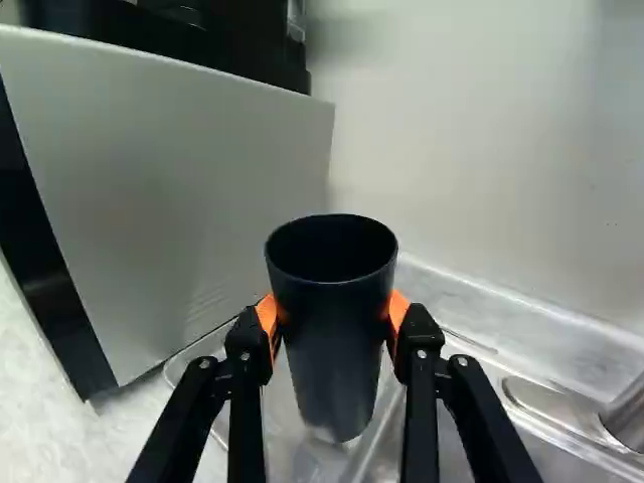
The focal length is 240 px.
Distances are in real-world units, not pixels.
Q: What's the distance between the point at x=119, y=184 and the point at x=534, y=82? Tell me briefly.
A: ~18.3 inches
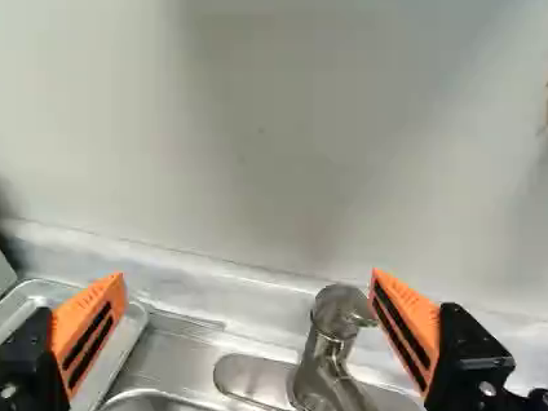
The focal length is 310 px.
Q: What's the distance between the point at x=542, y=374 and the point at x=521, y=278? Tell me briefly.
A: ~5.9 inches
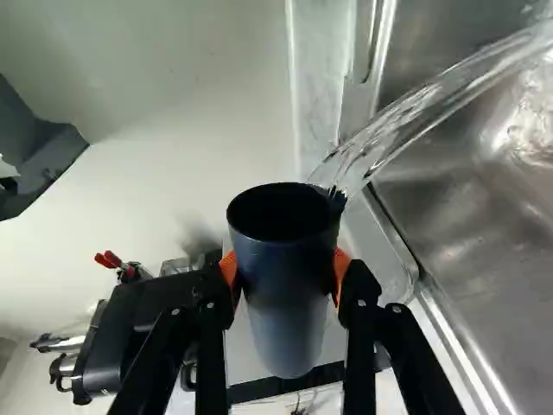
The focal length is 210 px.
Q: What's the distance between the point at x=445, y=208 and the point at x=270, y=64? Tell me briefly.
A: ~14.8 inches
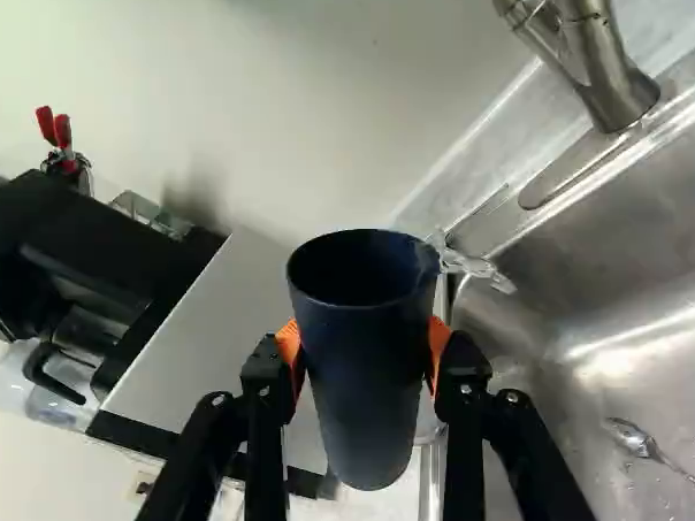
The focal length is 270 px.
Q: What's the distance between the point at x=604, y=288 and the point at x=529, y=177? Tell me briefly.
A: ~6.8 inches
